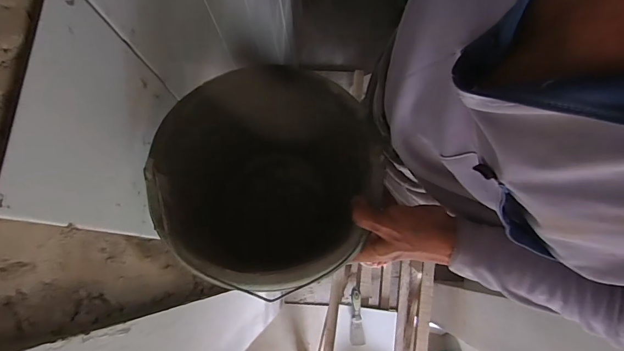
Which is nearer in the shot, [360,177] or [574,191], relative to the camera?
[574,191]

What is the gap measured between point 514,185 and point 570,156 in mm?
45

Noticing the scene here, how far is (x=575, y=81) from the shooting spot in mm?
180

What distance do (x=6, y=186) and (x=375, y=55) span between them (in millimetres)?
2233

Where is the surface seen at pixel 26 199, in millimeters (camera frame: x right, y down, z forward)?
(-212, 18, 272)

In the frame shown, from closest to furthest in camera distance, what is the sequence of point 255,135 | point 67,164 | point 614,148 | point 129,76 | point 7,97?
1. point 614,148
2. point 7,97
3. point 67,164
4. point 129,76
5. point 255,135

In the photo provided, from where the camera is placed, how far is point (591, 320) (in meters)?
0.323

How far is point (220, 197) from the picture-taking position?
52.9 centimetres

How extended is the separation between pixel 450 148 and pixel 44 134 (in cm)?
32.9

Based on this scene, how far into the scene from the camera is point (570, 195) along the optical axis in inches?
8.46

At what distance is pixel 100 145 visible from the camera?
358 mm

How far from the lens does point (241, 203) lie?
1.763ft

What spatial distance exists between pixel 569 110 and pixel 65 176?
365mm

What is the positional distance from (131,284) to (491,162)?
0.422m

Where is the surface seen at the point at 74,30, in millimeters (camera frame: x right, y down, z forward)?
(-202, -124, 311)

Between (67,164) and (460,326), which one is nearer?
(67,164)

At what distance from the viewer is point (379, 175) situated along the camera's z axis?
0.416 meters

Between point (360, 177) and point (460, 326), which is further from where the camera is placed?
point (460, 326)

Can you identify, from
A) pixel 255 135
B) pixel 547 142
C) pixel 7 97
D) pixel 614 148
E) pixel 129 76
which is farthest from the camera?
pixel 255 135

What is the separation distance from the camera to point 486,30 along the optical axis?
0.780ft

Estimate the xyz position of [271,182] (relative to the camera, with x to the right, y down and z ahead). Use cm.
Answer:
(-6.2, 1.0, 55.7)

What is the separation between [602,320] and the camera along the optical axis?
0.315 meters

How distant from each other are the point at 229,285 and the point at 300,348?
68.17 inches
